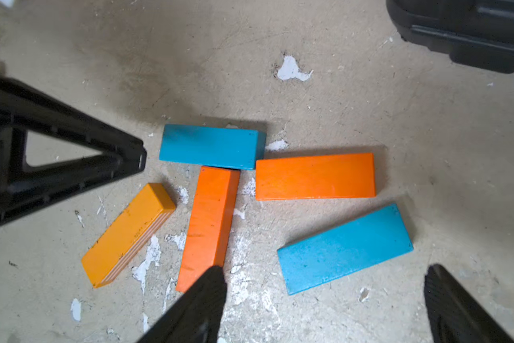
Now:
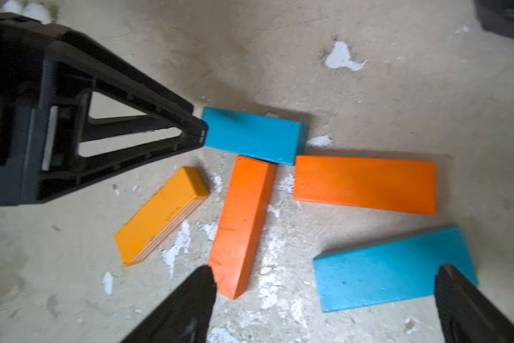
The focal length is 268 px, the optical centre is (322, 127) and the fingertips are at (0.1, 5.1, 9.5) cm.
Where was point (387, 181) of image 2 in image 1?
[336, 173]
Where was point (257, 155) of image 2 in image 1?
[220, 164]
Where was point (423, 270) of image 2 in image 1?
[369, 244]
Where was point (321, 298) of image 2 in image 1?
[287, 283]
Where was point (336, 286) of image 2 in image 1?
[298, 270]
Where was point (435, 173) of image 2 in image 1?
[374, 162]
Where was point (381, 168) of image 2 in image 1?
[331, 163]
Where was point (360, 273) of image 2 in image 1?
[318, 255]
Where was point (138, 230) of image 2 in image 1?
[105, 251]
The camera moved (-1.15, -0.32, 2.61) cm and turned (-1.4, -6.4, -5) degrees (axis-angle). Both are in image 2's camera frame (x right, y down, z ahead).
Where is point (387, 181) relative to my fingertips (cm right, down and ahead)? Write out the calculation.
In image 1: (336, 173)
Lens distortion: small
Without the rotation = (336, 173) rotated by (1.4, 6.4, 5) degrees = (362, 169)
Shift in x = 362 − 387 = -25 px
Pixels from centre = 362 − 322 = 40 px
Depth = (focal length × move right − pixels from centre × move ahead) / shift = (268 × (-1.15) − 40 × 2.61) / (-25) = (-308.2 − 104.4) / (-25) = -412.6 / (-25) = 16.5 cm
Right of the camera ≈ 4.0 cm
Down from the camera ≈ 3.1 cm
Offset = (right, down, depth) − fingertips = (4.0, 3.1, 16.5) − (0.1, 5.1, 9.5) = (3.9, -2.0, 7.0) cm
Between the fingers? no
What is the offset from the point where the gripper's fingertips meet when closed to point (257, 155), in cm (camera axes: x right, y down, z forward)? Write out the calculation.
In image 1: (220, 164)
Lens distortion: small
Without the rotation = (220, 164) rotated by (1.4, 6.4, 5) degrees = (251, 149)
Shift in x = 251 − 257 = -6 px, too small to triangulate
Estimated depth ≈ 19.4 cm
Right of the camera = (x − centre x) × depth / focal length = (257 − 322) × 19.4 / 268 = -4.7 cm
Down from the camera = (y − centre y) × depth / focal length = (155 − 127) × 19.4 / 268 = 2.0 cm
Offset = (right, down, depth) − fingertips = (-4.7, 2.0, 19.4) − (0.1, 5.1, 9.5) = (-4.8, -3.1, 9.9) cm
Between the fingers? no
